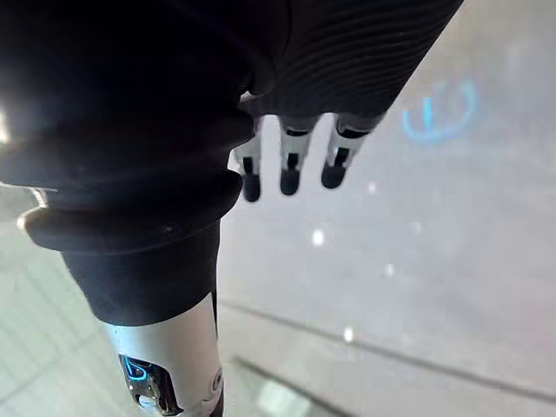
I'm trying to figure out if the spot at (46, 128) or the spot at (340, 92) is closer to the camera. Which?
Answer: the spot at (46, 128)
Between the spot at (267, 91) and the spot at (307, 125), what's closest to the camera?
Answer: the spot at (267, 91)
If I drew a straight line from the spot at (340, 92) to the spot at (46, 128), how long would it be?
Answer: 7.3 centimeters
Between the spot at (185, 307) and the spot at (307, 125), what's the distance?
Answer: 9.2 centimeters
